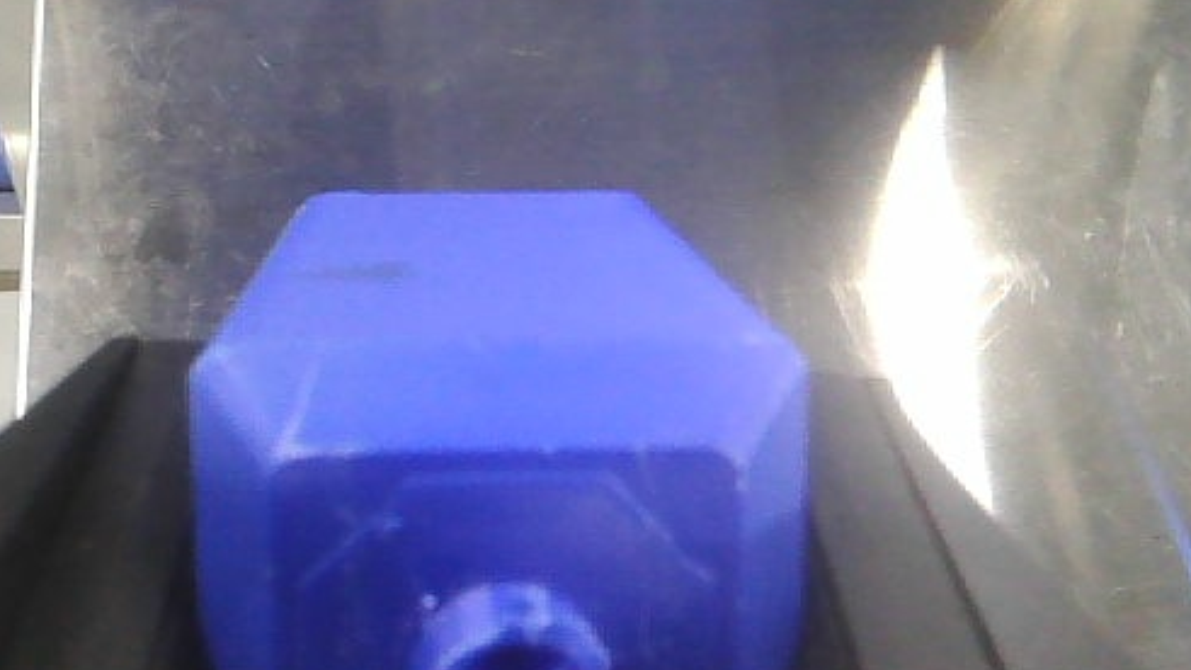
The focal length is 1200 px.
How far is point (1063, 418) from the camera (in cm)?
34.9
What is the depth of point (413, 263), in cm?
10.8
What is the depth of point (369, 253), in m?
0.11
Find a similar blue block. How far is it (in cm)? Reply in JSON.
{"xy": [503, 433], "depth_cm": 7.8}
